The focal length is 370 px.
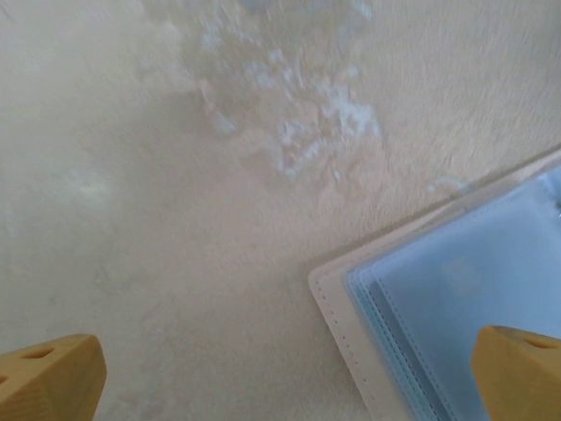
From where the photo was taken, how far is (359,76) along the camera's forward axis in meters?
0.142

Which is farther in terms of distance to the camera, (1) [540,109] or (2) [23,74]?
(2) [23,74]

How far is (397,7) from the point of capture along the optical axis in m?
0.141

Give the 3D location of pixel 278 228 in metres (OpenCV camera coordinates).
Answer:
(-0.001, 0.007, 0.143)

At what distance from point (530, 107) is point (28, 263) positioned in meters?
0.216

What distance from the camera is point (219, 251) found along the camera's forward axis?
5.83 inches

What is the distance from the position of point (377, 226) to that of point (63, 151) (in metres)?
0.146

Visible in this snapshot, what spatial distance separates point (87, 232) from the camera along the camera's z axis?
0.165 meters

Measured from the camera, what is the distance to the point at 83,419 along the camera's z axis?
0.087m

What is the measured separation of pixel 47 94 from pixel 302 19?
0.419 ft

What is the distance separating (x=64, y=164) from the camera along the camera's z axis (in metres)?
0.172

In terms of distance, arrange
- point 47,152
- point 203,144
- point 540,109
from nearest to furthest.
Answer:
point 540,109 → point 203,144 → point 47,152

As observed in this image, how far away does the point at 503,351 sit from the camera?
82 mm

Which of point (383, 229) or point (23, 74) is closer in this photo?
point (383, 229)

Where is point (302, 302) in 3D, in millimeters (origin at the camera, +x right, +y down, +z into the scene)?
(8, 34, 138)

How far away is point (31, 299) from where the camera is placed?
0.553 ft

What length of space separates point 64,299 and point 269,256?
96 mm

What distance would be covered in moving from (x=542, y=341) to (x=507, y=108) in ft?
0.268

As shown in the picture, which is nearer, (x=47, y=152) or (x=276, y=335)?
(x=276, y=335)

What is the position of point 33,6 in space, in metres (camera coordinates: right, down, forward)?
(-0.126, -0.104, 0.188)

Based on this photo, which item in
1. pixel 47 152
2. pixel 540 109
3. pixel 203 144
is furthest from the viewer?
pixel 47 152

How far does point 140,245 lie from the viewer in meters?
0.157

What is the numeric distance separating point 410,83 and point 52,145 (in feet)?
0.530
